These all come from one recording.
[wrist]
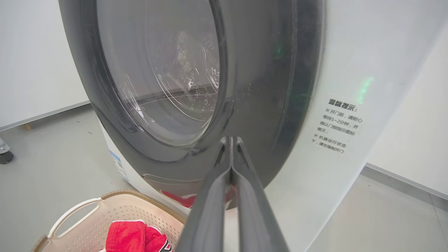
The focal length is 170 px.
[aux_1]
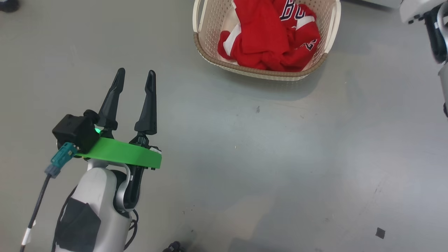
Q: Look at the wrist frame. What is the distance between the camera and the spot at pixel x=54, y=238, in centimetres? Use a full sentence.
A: The spot at pixel x=54, y=238 lies at roughly 30.2 cm from the camera.
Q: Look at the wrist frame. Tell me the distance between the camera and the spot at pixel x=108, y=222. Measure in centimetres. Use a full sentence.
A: The range from the camera to the spot at pixel x=108, y=222 is 36.3 cm.
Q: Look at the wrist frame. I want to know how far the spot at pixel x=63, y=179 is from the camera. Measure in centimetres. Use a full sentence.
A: The estimated depth of the spot at pixel x=63, y=179 from the camera is 58.1 cm.
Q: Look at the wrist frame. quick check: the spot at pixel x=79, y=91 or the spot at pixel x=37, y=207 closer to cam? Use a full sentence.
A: Comparing the spot at pixel x=79, y=91 and the spot at pixel x=37, y=207, the smaller distance from the camera belongs to the spot at pixel x=37, y=207.
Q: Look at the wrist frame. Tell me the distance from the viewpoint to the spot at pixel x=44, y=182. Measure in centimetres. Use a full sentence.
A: The spot at pixel x=44, y=182 sits 56.1 cm from the camera.
